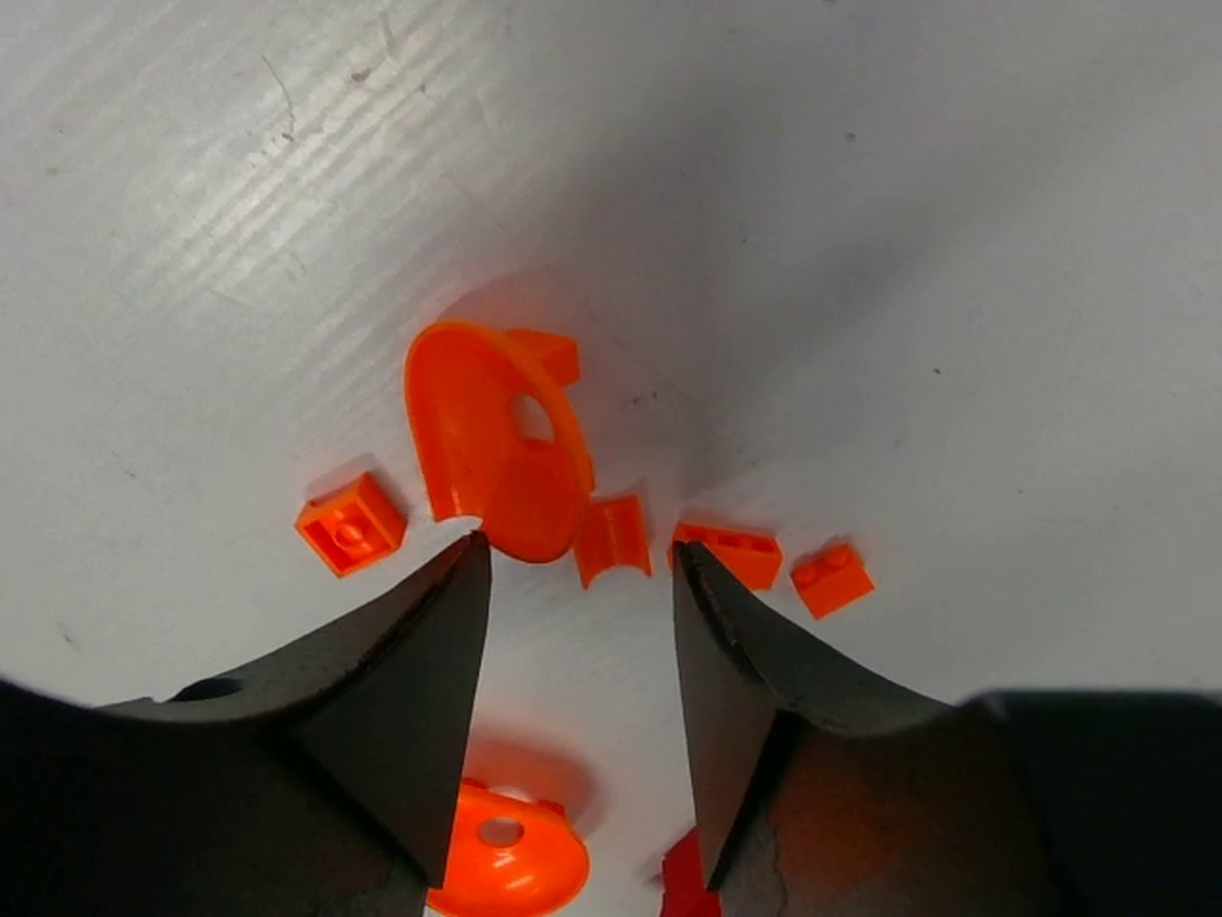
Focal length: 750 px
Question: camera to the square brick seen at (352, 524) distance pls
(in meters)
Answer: 0.154 m.

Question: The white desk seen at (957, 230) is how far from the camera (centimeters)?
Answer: 14.0 cm.

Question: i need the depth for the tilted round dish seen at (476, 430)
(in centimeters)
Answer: 14.5 cm.

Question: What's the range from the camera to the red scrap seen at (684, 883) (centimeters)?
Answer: 21.2 cm.

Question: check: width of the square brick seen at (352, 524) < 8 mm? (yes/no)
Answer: No.

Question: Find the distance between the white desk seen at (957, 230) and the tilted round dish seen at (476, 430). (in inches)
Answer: 3.9 in.

